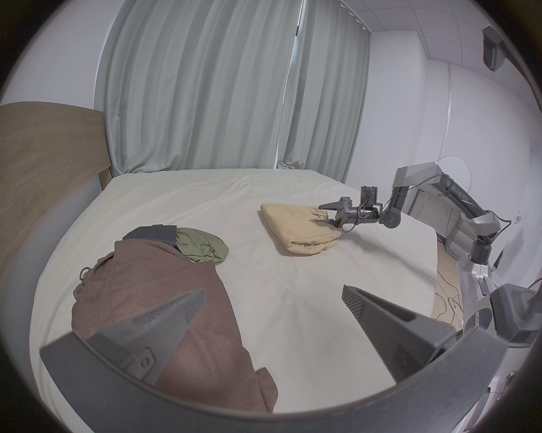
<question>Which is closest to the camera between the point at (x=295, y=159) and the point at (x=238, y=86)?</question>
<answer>the point at (x=238, y=86)</answer>
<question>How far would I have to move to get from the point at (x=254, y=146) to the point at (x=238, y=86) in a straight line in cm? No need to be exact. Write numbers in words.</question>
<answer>fifty-four centimetres</answer>
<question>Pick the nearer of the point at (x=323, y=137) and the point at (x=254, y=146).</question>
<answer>the point at (x=254, y=146)</answer>
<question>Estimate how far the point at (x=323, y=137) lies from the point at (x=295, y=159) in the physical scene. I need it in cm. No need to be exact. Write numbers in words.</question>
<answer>fifty centimetres</answer>
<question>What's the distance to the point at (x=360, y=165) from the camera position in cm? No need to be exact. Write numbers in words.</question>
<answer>one hundred ninety-one centimetres</answer>
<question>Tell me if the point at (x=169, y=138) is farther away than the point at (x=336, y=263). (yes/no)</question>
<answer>yes</answer>
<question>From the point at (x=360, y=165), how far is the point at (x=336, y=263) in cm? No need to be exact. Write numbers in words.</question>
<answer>two hundred eleven centimetres</answer>
